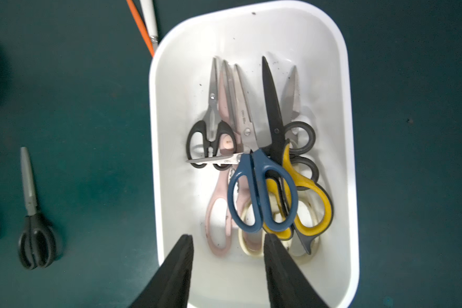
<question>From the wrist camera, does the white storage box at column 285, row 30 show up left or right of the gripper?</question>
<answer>Hmm, right.</answer>
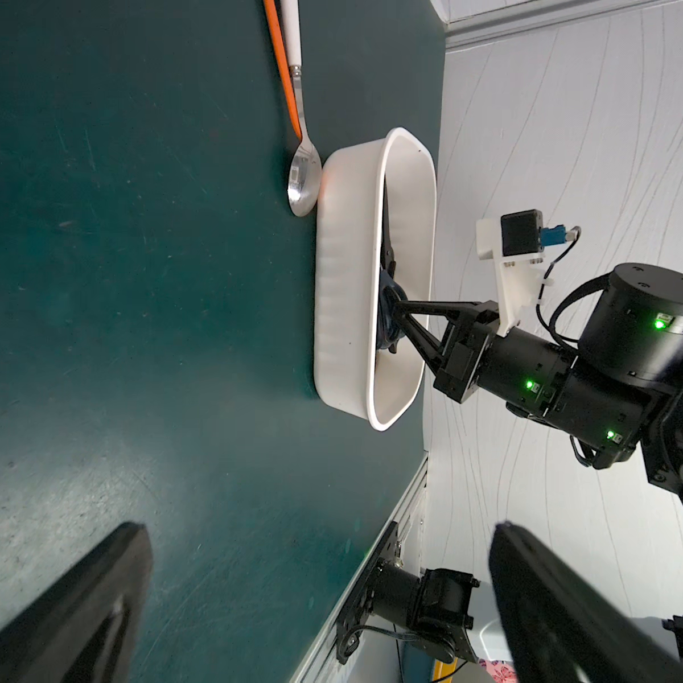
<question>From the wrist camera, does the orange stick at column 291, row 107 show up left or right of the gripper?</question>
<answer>Hmm, left.</answer>
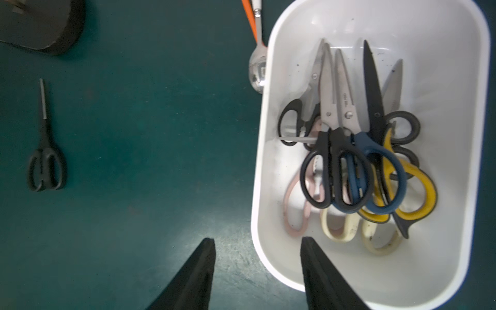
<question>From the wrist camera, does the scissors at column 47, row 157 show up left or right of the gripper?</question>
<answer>Hmm, left.</answer>
